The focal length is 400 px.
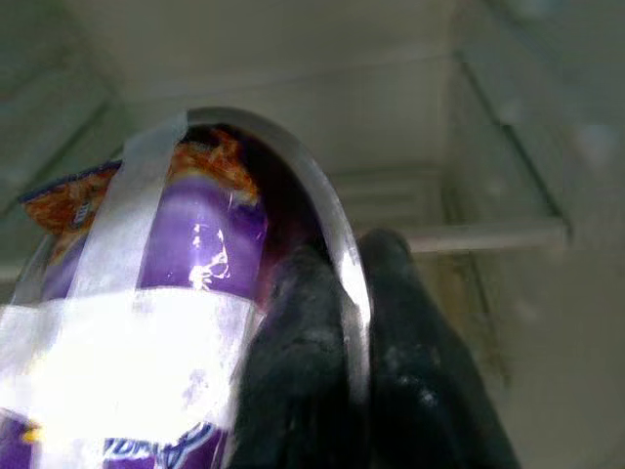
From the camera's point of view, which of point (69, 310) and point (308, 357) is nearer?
point (308, 357)

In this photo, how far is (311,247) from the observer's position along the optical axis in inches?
3.56

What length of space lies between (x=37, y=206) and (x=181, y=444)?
10.7 cm

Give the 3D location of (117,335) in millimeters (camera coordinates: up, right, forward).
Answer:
(-27, -49, 100)

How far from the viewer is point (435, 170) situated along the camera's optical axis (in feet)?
1.533

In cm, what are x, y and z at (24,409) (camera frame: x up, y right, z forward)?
(-4.6, -7.4, 10.2)

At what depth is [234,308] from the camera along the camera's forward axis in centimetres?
10.3

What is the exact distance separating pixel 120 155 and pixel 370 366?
12.7 cm

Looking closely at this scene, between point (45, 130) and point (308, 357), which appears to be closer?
point (308, 357)

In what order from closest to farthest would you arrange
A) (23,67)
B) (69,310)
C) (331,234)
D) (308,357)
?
(308,357)
(331,234)
(69,310)
(23,67)

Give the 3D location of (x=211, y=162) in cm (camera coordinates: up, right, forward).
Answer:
(2.1, -3.1, 12.3)

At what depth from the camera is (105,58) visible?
1.296 feet

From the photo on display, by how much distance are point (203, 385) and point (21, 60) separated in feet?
1.121

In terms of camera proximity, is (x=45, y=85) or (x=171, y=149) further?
(x=45, y=85)

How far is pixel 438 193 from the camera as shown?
0.469 metres

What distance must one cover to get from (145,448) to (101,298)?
40 mm

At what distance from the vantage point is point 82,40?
1.214ft

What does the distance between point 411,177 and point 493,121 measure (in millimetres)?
179

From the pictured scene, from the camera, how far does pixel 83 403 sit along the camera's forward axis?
9.5 centimetres

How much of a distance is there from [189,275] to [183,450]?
4.1 cm

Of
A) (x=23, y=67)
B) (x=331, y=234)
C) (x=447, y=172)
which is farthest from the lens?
(x=447, y=172)

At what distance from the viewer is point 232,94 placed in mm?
419

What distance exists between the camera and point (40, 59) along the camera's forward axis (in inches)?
12.88
